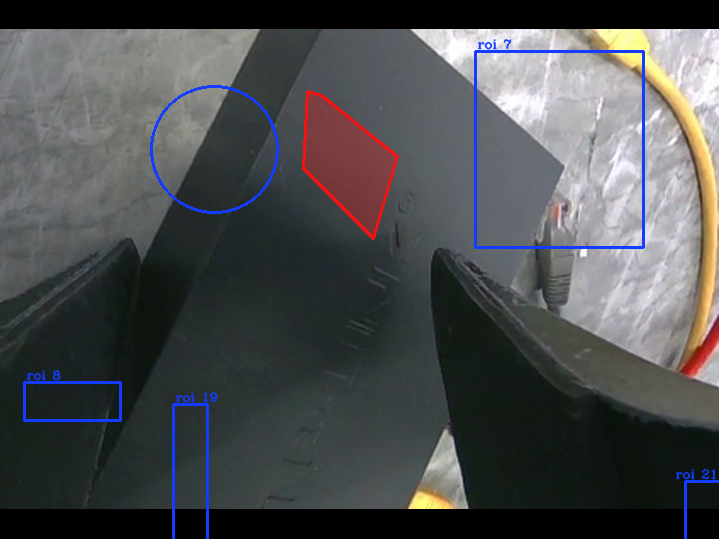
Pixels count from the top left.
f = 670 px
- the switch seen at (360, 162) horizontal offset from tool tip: 0.018 m to the right
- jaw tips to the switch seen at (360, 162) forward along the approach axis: 0.019 m
